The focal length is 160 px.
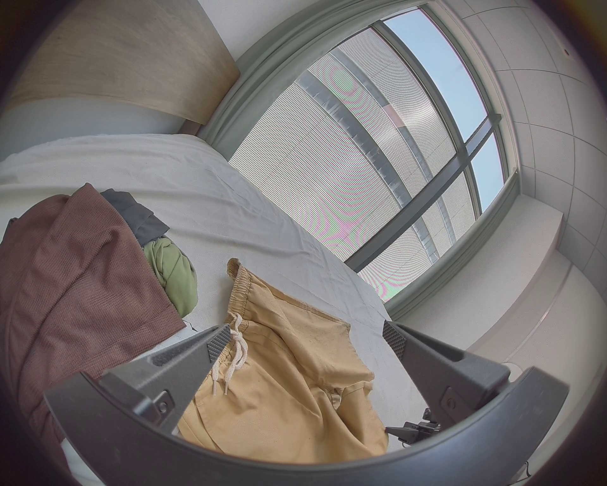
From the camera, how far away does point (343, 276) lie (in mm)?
1031

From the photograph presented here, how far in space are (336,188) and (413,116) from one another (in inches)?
33.65

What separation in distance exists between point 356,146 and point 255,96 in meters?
0.73

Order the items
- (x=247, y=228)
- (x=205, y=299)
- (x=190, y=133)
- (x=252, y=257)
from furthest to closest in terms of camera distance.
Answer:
(x=190, y=133) → (x=247, y=228) → (x=252, y=257) → (x=205, y=299)

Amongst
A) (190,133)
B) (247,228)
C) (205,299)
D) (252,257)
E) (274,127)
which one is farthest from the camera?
(274,127)

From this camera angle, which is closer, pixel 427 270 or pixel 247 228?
pixel 247 228

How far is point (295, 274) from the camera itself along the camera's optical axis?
56.5cm

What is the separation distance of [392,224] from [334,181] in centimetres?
66.6

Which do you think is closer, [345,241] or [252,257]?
[252,257]

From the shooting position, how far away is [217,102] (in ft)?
2.29

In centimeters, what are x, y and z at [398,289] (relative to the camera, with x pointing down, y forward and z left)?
(50.6, 164.5, -105.9)

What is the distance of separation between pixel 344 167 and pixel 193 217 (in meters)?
1.05

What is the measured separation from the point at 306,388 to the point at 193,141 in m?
1.07

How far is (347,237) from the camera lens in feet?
4.65

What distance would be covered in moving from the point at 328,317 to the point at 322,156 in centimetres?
101.2

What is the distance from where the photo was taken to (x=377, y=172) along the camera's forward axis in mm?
1134

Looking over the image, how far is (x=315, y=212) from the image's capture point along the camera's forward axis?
1259mm

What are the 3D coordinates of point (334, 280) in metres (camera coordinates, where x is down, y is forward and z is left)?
(0.189, 0.837, -0.158)

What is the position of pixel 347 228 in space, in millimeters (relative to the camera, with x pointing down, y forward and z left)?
(-134, 1369, -372)

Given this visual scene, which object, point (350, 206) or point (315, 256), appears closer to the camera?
point (315, 256)

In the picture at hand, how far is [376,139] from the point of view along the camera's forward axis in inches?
39.56

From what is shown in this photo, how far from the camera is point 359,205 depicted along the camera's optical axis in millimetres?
1270

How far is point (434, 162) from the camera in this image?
1091 mm
